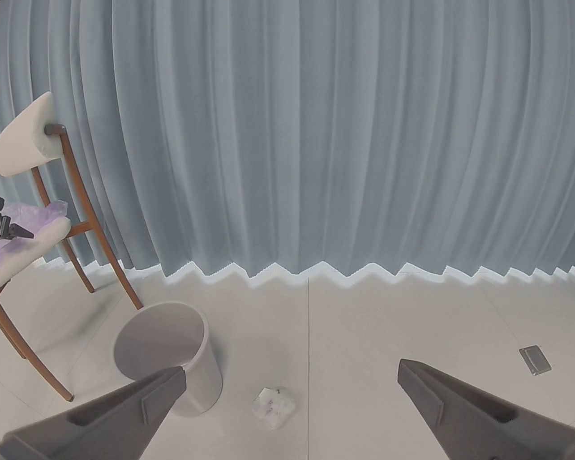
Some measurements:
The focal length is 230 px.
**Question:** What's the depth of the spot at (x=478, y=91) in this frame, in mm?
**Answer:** 525 mm

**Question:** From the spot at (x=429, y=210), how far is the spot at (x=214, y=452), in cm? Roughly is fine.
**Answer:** 96 cm

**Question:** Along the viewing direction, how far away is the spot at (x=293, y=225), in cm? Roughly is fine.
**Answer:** 82 cm

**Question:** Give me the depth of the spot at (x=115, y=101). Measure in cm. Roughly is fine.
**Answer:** 66 cm

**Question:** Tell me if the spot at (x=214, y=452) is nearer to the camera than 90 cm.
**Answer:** Yes

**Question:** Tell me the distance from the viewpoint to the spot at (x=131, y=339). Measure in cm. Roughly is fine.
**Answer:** 43 cm

